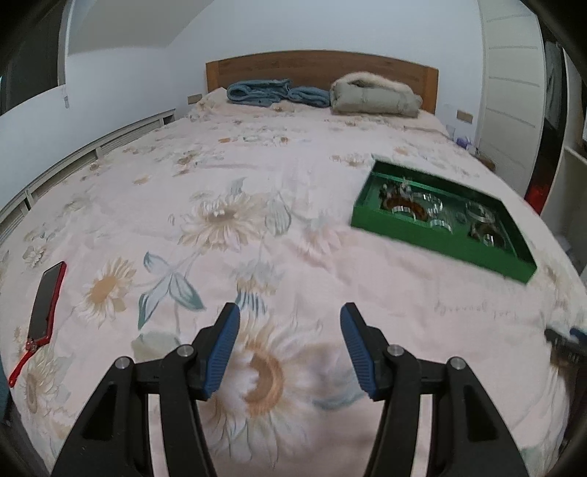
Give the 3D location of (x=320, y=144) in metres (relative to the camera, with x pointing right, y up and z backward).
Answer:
(0.083, 0.287, -0.583)

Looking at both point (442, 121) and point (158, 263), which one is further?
point (442, 121)

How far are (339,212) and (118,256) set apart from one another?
31.2 centimetres

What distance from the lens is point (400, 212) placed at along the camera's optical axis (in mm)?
312

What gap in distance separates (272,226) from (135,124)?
1912 millimetres

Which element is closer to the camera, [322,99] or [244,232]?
[244,232]

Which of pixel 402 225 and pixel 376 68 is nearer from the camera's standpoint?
pixel 402 225

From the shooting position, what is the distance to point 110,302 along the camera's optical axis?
7.21 inches

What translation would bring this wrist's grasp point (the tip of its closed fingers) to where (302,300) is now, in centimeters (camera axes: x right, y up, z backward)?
(1.0, -1.3, -6.9)

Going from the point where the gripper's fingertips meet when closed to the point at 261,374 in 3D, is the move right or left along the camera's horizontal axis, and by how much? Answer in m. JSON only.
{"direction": "left", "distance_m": 0.021}

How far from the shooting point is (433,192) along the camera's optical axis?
37.1cm

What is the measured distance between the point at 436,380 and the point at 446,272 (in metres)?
0.20

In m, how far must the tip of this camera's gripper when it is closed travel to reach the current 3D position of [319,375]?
0.07

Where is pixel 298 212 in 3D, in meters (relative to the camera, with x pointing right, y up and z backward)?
(0.010, 0.047, -0.306)

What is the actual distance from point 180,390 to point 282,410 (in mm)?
102

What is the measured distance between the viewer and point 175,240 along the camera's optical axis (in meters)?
0.26

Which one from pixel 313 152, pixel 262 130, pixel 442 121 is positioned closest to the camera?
pixel 313 152

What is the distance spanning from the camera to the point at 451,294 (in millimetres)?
193

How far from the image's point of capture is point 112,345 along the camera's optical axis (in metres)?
0.15

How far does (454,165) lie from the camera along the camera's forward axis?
546 millimetres

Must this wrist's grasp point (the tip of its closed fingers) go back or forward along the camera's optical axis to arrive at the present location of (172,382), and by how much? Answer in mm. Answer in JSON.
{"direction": "back", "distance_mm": 74}

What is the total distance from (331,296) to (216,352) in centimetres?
14.0

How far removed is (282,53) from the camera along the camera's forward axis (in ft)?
4.07

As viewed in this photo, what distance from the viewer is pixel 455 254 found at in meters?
0.23

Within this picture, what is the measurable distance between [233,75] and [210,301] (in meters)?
1.94

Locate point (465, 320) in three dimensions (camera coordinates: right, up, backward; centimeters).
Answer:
(17.5, -7.4, -16.7)

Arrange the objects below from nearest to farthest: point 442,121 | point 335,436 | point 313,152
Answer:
point 335,436 → point 313,152 → point 442,121
